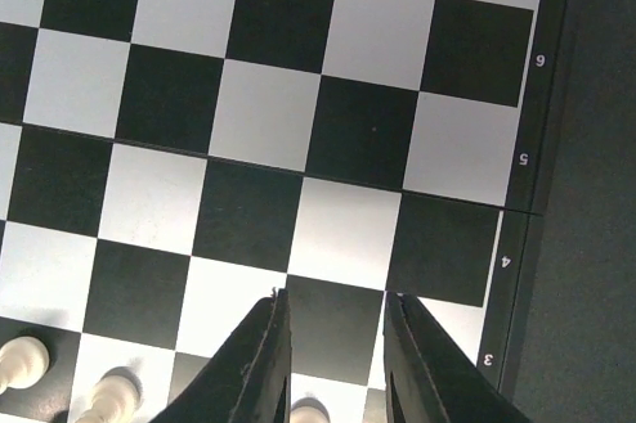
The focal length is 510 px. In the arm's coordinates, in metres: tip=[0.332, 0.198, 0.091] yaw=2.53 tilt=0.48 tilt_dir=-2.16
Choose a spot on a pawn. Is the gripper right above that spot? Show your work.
Pawn: pixel (22, 361)
Where the gripper would land: (337, 259)
Gap right in the image ≈ -0.099 m
Gap up in the image ≈ -0.031 m
Image right, in the arm's axes = (cos(yaw), sin(yaw)) = (cos(2.53), sin(2.53)) = (-0.819, 0.574)
Image up, in the arm's axes = (-sin(yaw), cos(yaw)) = (-0.574, -0.819)
Move = gap right * image right + gap up * image up = -0.099 * (-0.819, 0.574) + (-0.031) * (-0.574, -0.819) = (0.099, -0.031) m
New position = tip + move = (0.332, 0.198) + (0.099, -0.031) = (0.431, 0.167) m
Distance to move = sqrt(0.099^2 + (-0.031)^2) = 0.104 m
Lined up (within 0.02 m)? 0.104 >= 0.02, so no
